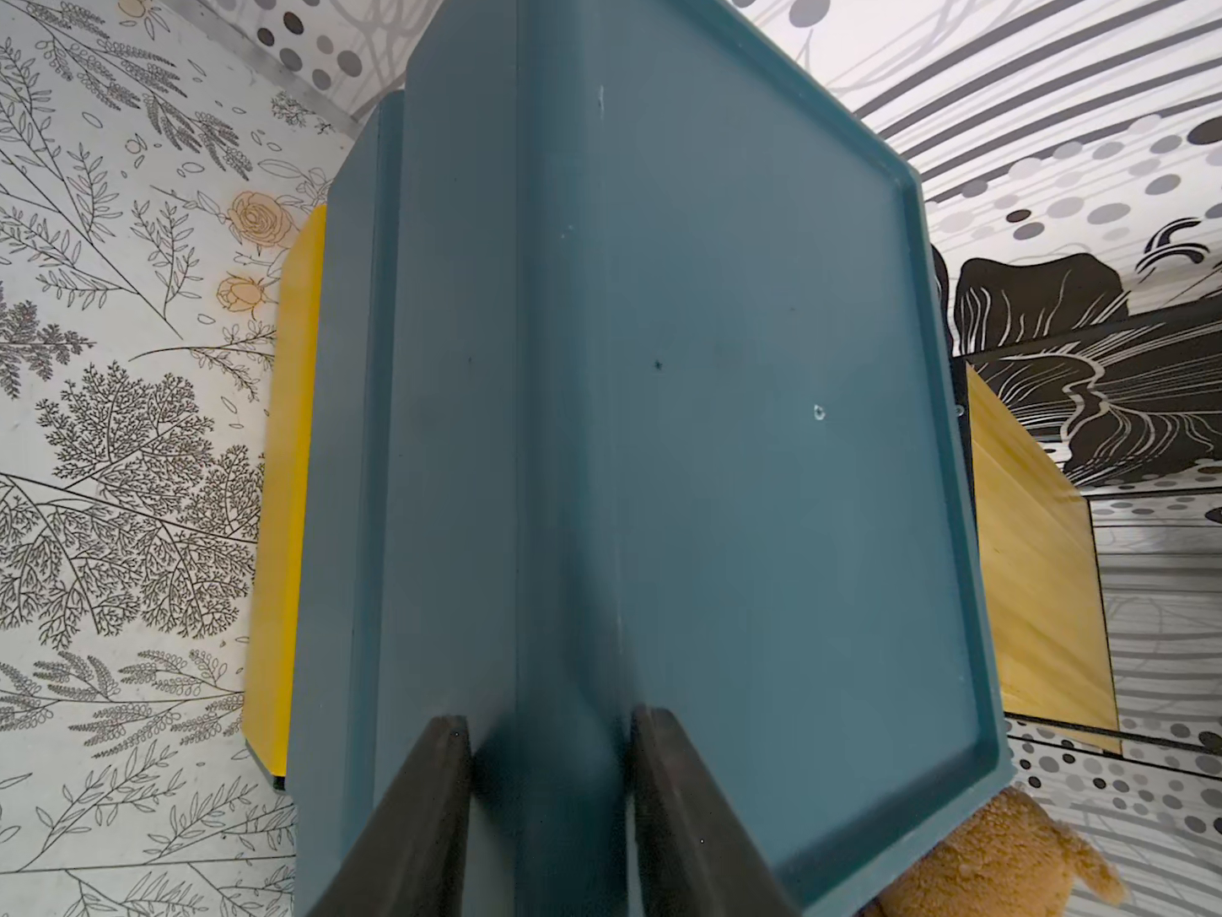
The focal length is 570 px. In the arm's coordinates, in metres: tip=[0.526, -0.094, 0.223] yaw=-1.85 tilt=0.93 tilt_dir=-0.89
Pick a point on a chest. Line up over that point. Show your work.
Chest: pixel (771, 430)
Spot straight below the gripper: (540, 733)
Gap right in the image ≈ 0.073 m
Gap up in the image ≈ 0.058 m
Image right, in the arm's axes = (cos(yaw), sin(yaw)) = (cos(-1.85), sin(-1.85)) = (-0.276, -0.961)
Image up, in the arm's axes = (-sin(yaw), cos(yaw)) = (0.961, -0.276)
Move = gap right · image right + gap up · image up = 0.073 · (-0.276, -0.961) + 0.058 · (0.961, -0.276) = (0.036, -0.086) m
Target = tip + move = (0.526, -0.094) + (0.036, -0.086) = (0.562, -0.180) m
Length of the move = √(0.036² + (-0.086)²) = 0.093 m
Lined up already (within 0.02 m)? 0.093 ≥ 0.02, so no
